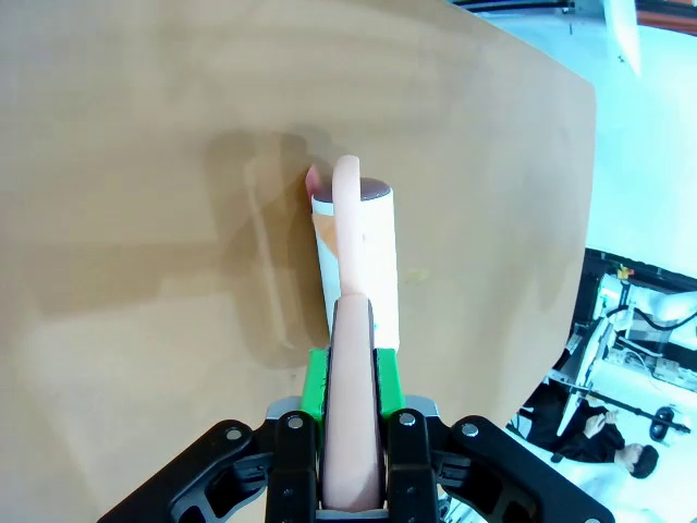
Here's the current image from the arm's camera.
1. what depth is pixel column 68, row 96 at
The camera is 115 mm from pixel column 68, row 96.
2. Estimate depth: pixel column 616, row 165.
Its depth is about 1107 mm.
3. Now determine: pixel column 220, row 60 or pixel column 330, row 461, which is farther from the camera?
The farther one is pixel column 220, row 60.
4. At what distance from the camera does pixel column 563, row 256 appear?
It's about 594 mm away.
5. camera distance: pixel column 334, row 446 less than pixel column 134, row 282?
yep
